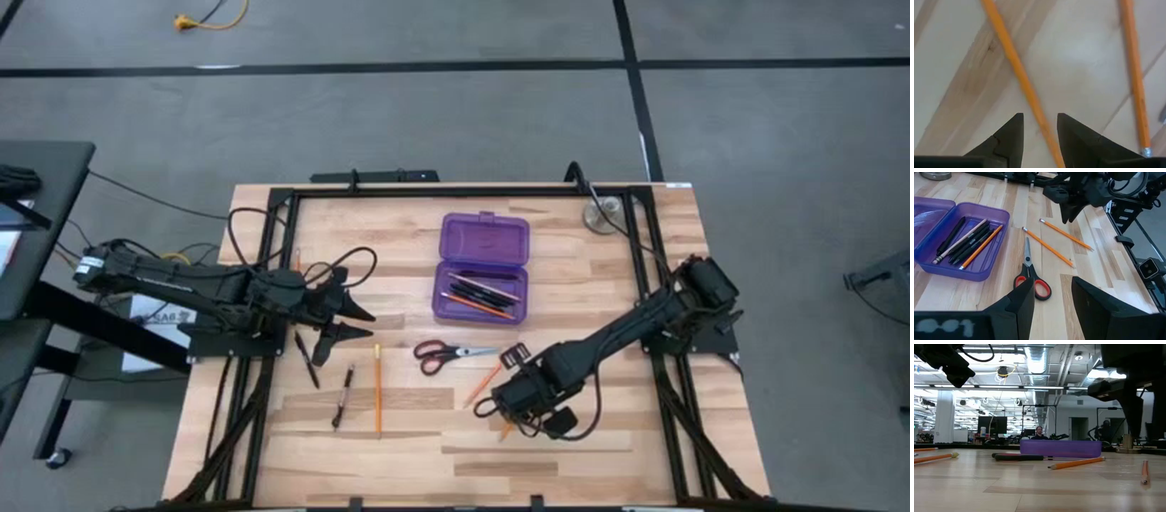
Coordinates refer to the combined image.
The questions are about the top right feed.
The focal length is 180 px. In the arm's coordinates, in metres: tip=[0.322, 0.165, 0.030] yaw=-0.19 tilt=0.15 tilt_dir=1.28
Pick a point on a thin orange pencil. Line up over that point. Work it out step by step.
Thin orange pencil: at (1018, 71)
Going straight down, the gripper lands at: (1035, 101)
Error right in the image ≈ -0.014 m
Error up in the image ≈ 0.025 m
Image right, in the arm's axes = (cos(yaw), sin(yaw)) = (cos(-0.19), sin(-0.19)) = (0.982, -0.189)
Image up, in the arm's axes = (-sin(yaw), cos(yaw)) = (0.189, 0.982)
Move = error right × image right + error up × image up = -0.014 × (0.982, -0.189) + 0.025 × (0.189, 0.982) = (-0.009, 0.027) m
New position = tip + move = (0.322, 0.165) + (-0.009, 0.027) = (0.313, 0.192) m
Distance to move = √((-0.009)² + 0.027²) = 0.028 m
Lined up to begin with (within 0.02 m)? 0.028 ≥ 0.02, so no
